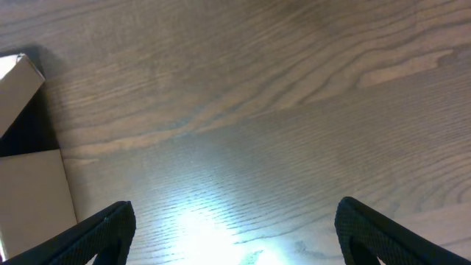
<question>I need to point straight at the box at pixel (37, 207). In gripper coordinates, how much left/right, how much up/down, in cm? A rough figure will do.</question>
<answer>23 centimeters left / 13 centimeters down.</answer>
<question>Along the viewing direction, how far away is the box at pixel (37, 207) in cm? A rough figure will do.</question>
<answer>28 centimeters.</answer>
